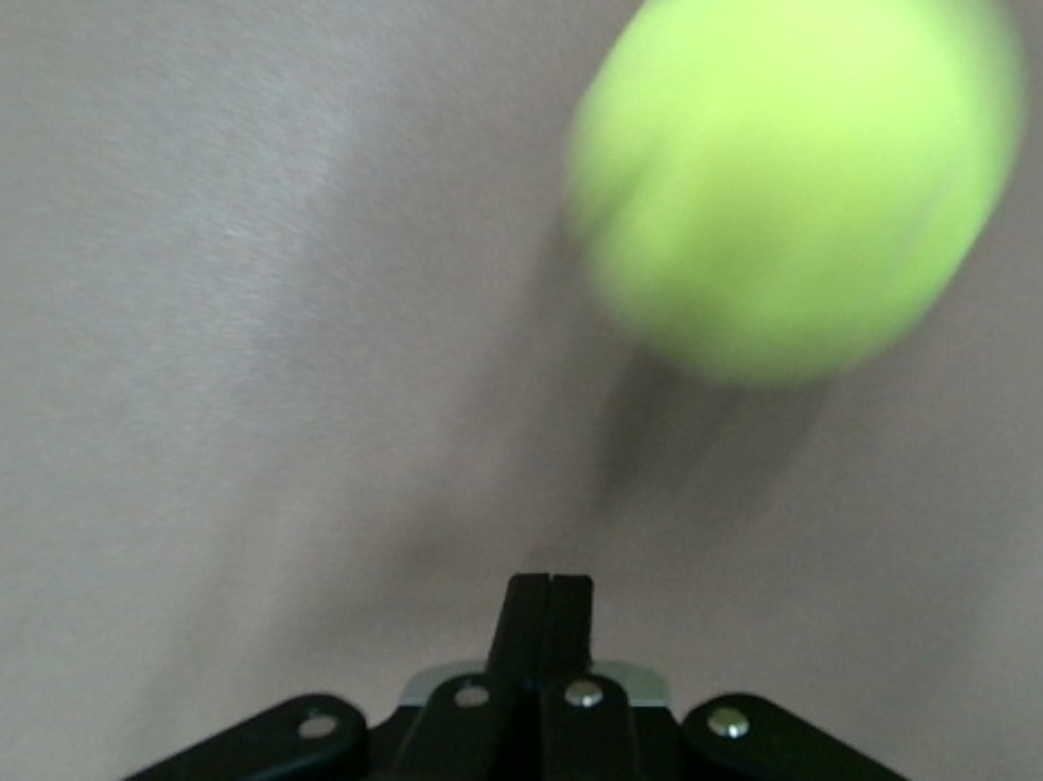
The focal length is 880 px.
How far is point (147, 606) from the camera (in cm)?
19.6
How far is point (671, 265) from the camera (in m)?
0.188
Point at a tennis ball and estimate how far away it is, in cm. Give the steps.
Pixel: (800, 132)
Opposite edges: (621, 34), (968, 250)
Apparent size = sqrt((968 - 621)^2 + (250 - 34)^2) = 409 px
Physical size: about 9.0 cm
Depth = focal length * physical size / apparent size = 880 * 9.0 / 409 = 19.4 cm
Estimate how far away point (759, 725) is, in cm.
10.9
